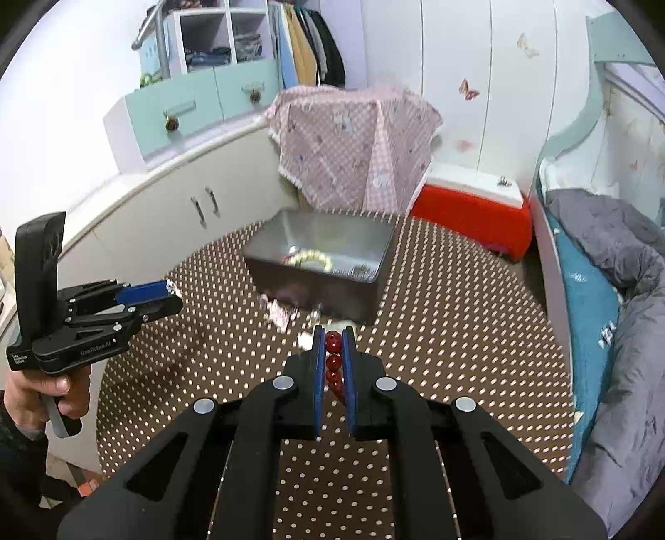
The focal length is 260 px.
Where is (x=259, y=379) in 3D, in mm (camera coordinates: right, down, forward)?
(-68, 103, 222)

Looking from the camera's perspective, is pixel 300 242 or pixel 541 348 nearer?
pixel 541 348

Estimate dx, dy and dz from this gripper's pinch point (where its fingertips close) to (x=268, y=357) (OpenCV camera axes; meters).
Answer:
(-0.063, 0.049, 0.110)

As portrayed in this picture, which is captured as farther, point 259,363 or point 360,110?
point 360,110

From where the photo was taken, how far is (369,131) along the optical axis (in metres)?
0.811

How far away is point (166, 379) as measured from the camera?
0.218m

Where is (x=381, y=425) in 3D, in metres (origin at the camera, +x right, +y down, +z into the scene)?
(0.014, 0.042, 0.060)

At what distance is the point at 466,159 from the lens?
4.275 feet

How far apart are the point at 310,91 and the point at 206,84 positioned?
48.4 cm

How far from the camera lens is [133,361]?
231 millimetres

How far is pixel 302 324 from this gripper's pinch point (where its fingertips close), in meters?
0.142

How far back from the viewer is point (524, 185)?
1179 millimetres

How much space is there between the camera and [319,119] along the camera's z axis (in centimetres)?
87.9

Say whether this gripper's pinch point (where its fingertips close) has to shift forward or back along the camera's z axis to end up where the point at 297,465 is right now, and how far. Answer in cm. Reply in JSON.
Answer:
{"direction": "forward", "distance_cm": 3.2}

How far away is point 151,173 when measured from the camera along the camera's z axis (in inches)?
24.61

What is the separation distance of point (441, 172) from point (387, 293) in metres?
1.268

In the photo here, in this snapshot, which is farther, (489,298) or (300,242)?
(300,242)

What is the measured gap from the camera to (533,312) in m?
0.240

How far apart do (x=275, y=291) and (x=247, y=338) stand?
0.060 meters

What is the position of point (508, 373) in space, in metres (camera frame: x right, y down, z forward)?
(0.174, 0.101, 0.194)

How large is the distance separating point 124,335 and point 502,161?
5.619 ft

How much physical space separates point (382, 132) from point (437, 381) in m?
0.821

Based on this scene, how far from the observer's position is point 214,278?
331mm

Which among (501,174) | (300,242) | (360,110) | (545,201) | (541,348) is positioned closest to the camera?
(541,348)

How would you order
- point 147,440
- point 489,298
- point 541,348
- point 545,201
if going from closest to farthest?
point 147,440, point 541,348, point 489,298, point 545,201

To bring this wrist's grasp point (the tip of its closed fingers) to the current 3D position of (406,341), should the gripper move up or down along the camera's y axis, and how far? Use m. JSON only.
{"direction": "down", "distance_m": 0.032}

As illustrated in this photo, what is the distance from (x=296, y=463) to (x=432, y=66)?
167.2cm
